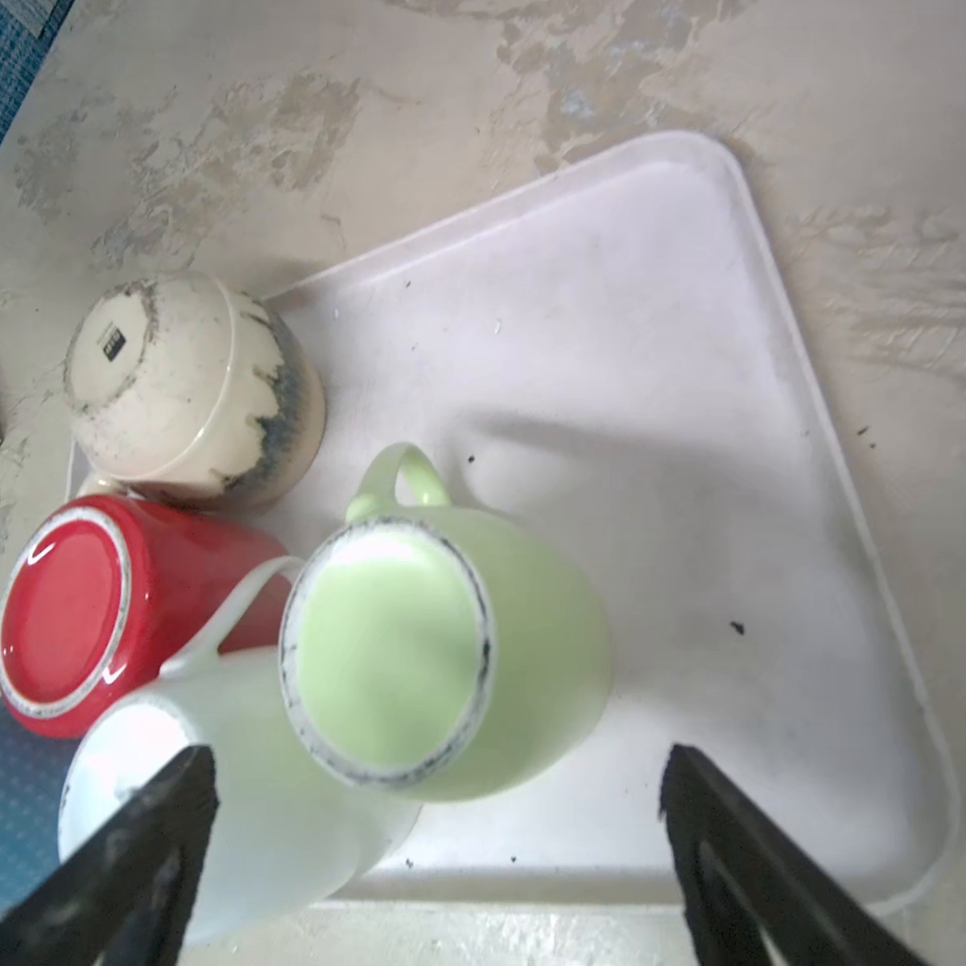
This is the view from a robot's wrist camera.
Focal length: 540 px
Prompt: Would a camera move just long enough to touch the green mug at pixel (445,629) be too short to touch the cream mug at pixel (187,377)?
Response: yes

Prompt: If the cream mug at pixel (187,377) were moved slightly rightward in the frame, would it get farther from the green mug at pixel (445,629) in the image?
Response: no

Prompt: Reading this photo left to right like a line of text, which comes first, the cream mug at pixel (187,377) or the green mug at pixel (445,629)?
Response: the cream mug

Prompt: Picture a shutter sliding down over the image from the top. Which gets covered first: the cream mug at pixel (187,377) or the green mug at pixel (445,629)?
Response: the cream mug

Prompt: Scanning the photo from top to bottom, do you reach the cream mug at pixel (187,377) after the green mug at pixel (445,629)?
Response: no

